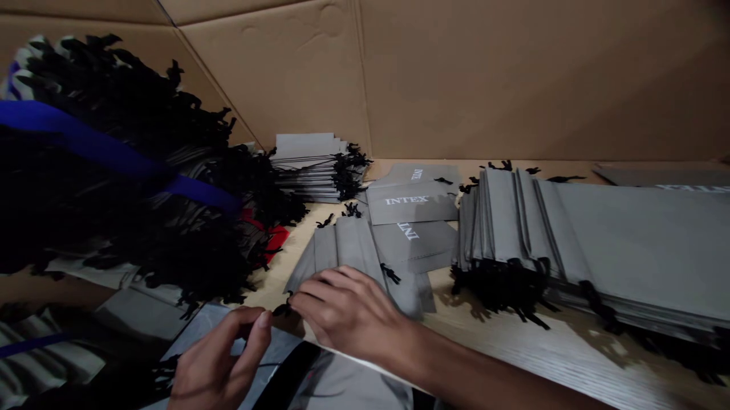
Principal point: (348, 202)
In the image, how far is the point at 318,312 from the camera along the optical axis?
0.18 m

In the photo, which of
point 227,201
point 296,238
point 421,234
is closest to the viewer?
point 227,201

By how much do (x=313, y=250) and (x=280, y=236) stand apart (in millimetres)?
113

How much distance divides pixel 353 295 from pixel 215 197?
246 mm

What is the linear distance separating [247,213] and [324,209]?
0.17m

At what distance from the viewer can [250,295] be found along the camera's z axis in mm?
290

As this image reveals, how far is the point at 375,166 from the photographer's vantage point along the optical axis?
57.8cm

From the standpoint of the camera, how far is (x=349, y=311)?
177 millimetres

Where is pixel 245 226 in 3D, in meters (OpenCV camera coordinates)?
(-0.177, 0.054, 0.309)

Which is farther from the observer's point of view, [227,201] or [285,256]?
[285,256]

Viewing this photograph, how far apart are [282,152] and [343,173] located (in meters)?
0.23

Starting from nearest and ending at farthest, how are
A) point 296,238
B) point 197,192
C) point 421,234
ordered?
point 197,192 → point 421,234 → point 296,238

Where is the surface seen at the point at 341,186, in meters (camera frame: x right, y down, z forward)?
(-0.017, -0.051, 0.418)

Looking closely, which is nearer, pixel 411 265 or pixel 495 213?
pixel 495 213

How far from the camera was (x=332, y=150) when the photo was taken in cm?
50.9

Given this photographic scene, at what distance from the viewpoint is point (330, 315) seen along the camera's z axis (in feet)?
0.56

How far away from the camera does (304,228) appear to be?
0.40 m

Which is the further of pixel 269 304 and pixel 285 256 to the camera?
pixel 285 256

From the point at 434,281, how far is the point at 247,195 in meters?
0.34

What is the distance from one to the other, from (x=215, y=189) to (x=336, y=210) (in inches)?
9.29

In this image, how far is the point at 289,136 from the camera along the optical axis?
56.5 cm

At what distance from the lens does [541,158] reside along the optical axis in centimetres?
45.3

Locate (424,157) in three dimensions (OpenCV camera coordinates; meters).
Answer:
(0.236, -0.189, 0.553)
